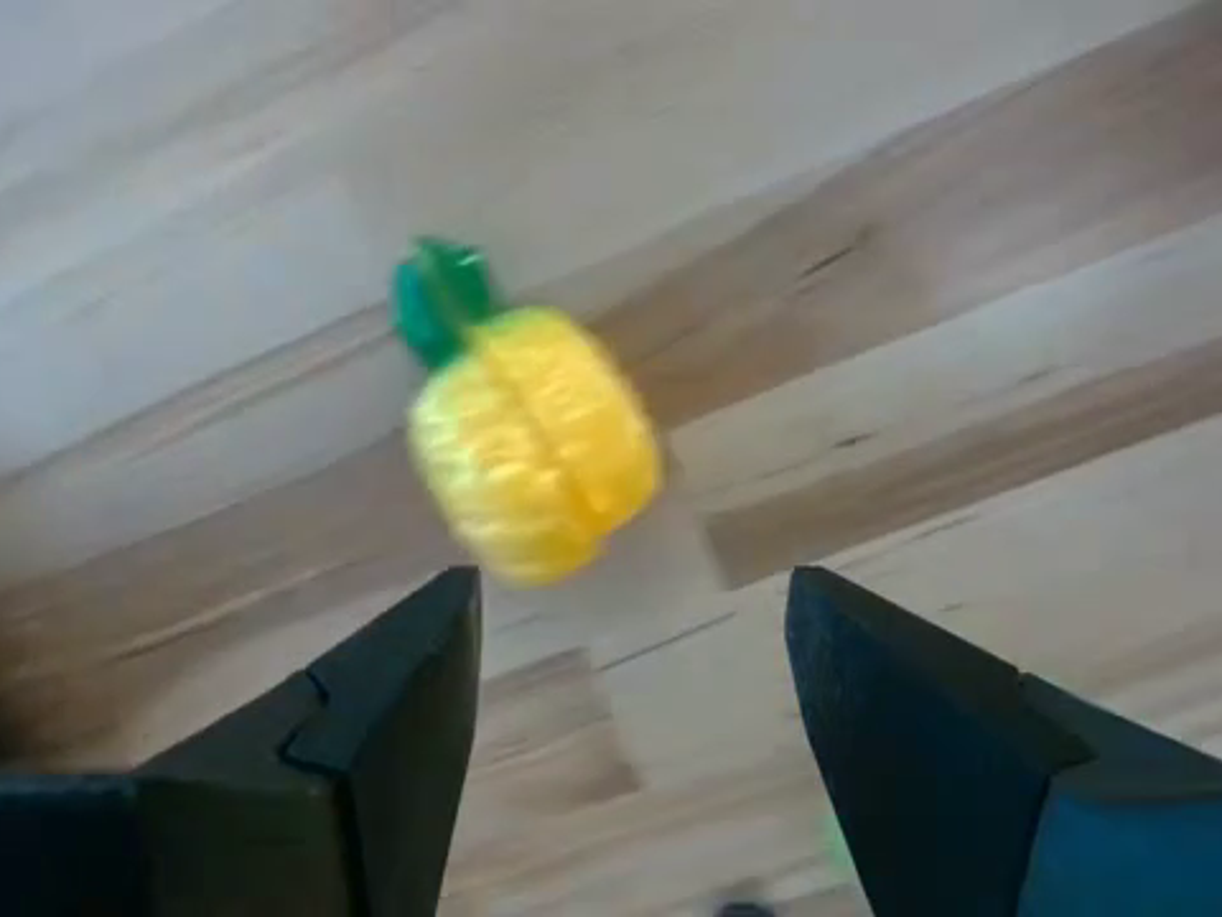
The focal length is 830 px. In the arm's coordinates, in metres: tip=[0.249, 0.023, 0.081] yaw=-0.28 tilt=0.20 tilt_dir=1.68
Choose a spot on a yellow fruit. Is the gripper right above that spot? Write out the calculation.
Yellow fruit: at (530, 439)
Where the gripper would land: (651, 507)
Offset right in the picture ≈ -0.024 m
Offset up in the picture ≈ 0.016 m
Picture right, in the arm's axes = (cos(yaw), sin(yaw)) = (cos(-0.28), sin(-0.28)) = (0.961, -0.276)
Picture up, in the arm's axes = (-sin(yaw), cos(yaw)) = (0.276, 0.961)
Move = offset right × picture right + offset up × picture up = -0.024 × (0.961, -0.276) + 0.016 × (0.276, 0.961) = (-0.019, 0.022) m
Target = tip + move = (0.249, 0.023) + (-0.019, 0.022) = (0.230, 0.045) m
Length of the move = √((-0.019)² + 0.022²) = 0.029 m
Lined up (within 0.02 m)? 0.029 ≥ 0.02, so no
